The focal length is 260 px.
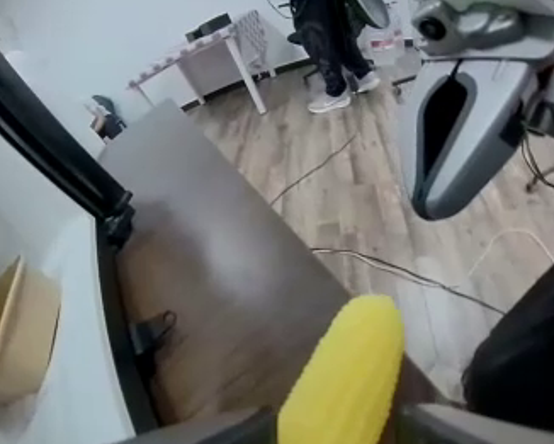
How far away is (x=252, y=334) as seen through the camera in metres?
0.169

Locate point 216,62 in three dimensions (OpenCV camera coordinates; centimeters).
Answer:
(-73.1, -183.2, 287.4)

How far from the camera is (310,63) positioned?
109.57 inches

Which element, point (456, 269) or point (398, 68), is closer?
point (456, 269)

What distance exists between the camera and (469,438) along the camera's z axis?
0.045 meters

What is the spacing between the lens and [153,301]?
0.230m

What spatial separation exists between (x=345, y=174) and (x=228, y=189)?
1.218 metres

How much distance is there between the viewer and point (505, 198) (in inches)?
36.66

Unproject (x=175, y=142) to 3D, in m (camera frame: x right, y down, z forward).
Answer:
(-0.179, -0.143, 0.460)

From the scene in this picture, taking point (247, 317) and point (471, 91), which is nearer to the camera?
point (471, 91)

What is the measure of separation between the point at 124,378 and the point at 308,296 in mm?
137

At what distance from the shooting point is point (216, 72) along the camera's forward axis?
116.65 inches

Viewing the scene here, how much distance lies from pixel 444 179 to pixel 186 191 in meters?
0.290

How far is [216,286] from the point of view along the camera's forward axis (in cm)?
21.0

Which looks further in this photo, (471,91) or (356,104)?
(356,104)

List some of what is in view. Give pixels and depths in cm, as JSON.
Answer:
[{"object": "corn", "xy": [332, 432], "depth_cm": 7.7}]

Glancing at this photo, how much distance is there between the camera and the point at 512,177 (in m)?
0.981

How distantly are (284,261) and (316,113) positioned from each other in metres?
2.002
